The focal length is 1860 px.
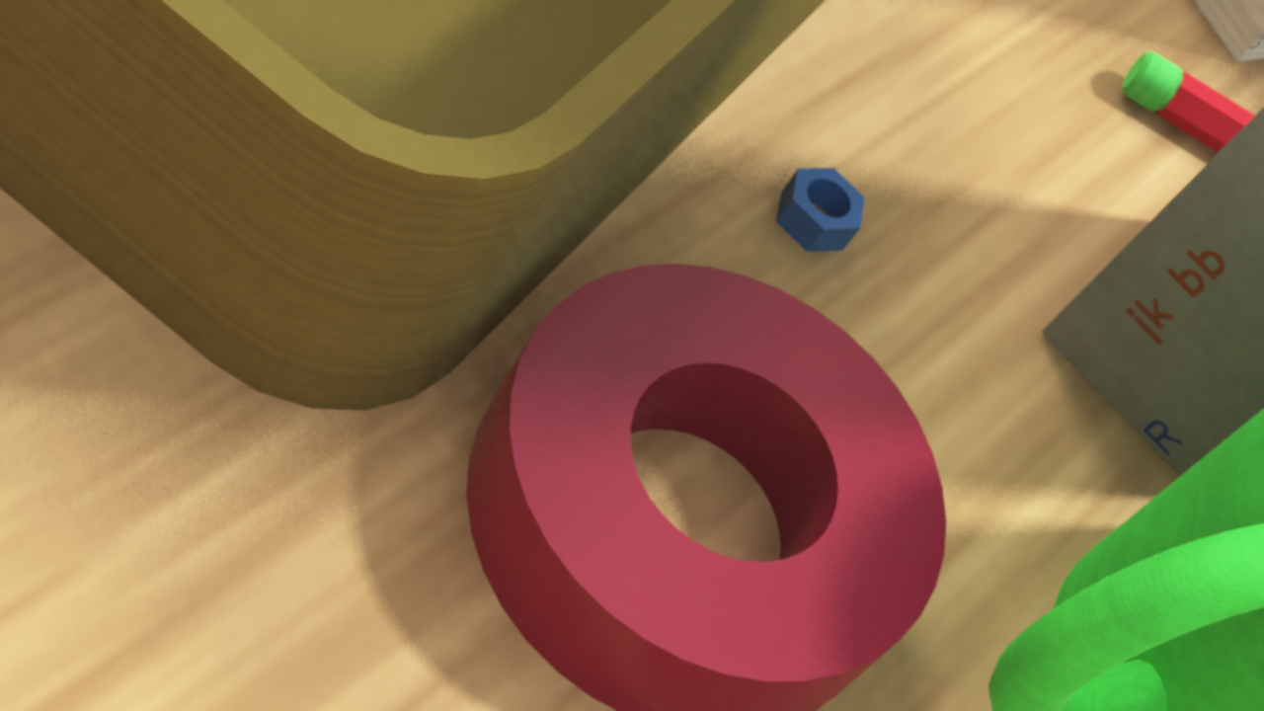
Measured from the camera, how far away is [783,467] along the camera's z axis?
27.8 centimetres

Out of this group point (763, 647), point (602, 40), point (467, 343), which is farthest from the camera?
point (602, 40)

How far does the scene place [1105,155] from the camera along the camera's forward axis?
0.361 metres

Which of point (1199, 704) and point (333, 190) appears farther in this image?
point (1199, 704)

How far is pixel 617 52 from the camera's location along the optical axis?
0.800 ft

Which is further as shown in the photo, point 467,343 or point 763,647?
point 467,343

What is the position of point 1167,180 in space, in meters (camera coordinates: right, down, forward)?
(0.105, -0.034, 0.364)

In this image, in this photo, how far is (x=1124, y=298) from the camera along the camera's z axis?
0.311m

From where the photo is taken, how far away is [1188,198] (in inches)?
11.58

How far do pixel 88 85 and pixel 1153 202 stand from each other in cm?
21.0

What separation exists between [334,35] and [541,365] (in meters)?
0.076

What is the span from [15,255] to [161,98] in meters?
0.042

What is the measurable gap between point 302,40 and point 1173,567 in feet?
0.515

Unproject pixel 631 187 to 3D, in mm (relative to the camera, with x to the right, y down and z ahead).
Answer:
(0, -27, 302)

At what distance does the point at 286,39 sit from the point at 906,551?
0.410ft

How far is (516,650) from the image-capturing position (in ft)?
0.828

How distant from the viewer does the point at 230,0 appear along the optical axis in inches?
11.52

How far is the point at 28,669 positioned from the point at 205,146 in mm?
67

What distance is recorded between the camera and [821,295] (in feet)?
1.020

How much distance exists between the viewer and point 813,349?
0.277 metres

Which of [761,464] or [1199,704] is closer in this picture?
[1199,704]

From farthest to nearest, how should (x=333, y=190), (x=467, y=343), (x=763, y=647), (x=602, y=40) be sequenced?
(x=602, y=40) > (x=467, y=343) > (x=763, y=647) > (x=333, y=190)

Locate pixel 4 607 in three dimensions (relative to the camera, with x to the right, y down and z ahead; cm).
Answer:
(-7.7, 3.1, 22.8)
